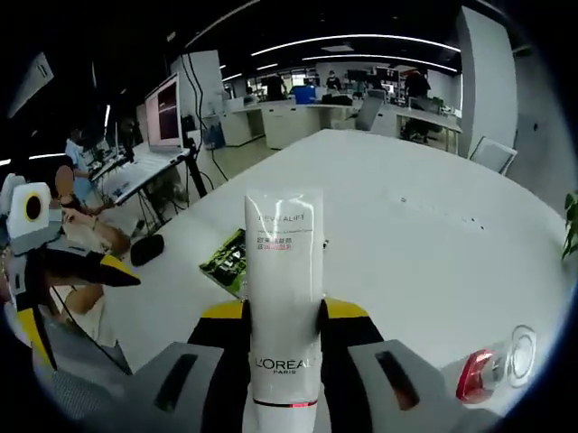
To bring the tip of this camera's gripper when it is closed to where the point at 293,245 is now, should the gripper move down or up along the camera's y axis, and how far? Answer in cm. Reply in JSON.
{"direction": "up", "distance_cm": 4.0}

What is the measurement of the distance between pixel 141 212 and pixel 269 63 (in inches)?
200.50

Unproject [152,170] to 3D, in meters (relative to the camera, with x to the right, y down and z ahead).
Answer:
(-0.374, -0.130, 0.427)

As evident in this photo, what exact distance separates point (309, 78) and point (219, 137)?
3.137m

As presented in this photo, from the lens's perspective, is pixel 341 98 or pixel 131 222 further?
pixel 341 98

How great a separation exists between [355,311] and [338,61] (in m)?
5.797

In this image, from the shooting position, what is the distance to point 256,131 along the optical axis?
3.489 metres

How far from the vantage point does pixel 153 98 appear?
46.1 cm

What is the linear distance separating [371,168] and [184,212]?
0.563 metres

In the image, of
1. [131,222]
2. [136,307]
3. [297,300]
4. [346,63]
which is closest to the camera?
[297,300]

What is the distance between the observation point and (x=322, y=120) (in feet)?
8.044

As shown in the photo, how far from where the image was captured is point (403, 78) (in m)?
2.988

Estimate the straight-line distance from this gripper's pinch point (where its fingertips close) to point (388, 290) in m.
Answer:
0.180

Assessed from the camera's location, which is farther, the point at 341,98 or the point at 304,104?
the point at 304,104

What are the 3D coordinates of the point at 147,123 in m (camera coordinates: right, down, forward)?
(-0.565, -0.385, 0.555)

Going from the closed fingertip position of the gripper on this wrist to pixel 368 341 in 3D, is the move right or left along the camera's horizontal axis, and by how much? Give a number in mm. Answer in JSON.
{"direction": "right", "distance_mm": 22}

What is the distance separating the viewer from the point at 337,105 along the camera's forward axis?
2.069 meters

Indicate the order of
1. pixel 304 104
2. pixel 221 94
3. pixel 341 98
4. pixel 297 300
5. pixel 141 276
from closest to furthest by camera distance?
pixel 297 300 < pixel 141 276 < pixel 341 98 < pixel 304 104 < pixel 221 94

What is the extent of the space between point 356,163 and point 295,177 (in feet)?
0.692

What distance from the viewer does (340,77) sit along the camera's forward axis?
3.991 m

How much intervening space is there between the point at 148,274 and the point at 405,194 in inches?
24.36

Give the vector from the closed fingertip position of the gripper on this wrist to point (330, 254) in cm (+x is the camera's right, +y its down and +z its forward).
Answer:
(6.2, 0.7, 17.7)

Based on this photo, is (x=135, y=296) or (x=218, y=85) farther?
(x=218, y=85)

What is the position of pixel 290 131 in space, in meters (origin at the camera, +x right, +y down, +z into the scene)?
(0.059, -1.236, 2.545)

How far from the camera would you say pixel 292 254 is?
10.1 centimetres

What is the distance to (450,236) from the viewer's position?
279 millimetres

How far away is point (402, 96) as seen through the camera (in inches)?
126.70
